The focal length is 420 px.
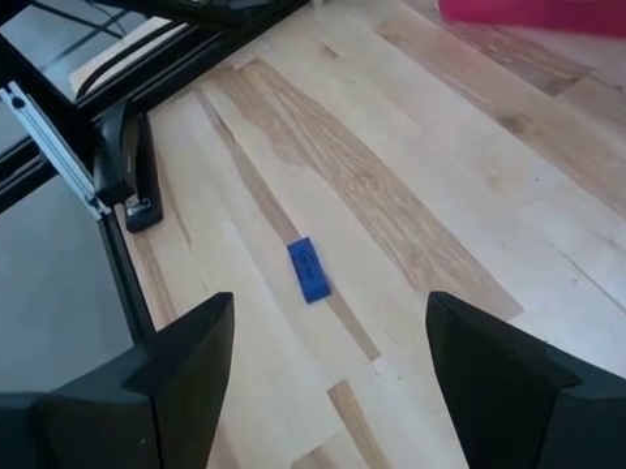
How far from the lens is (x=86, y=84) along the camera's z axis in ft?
1.66

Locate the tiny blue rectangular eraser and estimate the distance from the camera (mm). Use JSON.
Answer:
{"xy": [309, 271], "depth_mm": 319}

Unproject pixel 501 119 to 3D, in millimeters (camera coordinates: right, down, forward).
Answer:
(148, -91, 340)

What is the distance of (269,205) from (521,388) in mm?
308

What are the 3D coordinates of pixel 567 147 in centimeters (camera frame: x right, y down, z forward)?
(18.4, -6.3, 31.3)

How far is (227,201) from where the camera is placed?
380 millimetres

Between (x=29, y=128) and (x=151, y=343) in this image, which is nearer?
(x=151, y=343)

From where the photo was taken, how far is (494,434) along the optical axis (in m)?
0.08

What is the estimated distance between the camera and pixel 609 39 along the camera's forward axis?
346 millimetres

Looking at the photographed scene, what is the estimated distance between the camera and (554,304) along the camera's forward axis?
0.878ft

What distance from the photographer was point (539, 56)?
359 mm

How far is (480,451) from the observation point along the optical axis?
0.08m

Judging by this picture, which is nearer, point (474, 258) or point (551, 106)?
point (474, 258)

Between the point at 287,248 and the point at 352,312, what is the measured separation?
0.07 metres

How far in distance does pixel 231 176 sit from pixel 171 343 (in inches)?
13.08

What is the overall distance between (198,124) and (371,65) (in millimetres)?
186

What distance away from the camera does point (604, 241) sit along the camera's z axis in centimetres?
27.7

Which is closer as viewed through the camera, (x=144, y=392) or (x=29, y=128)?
(x=144, y=392)
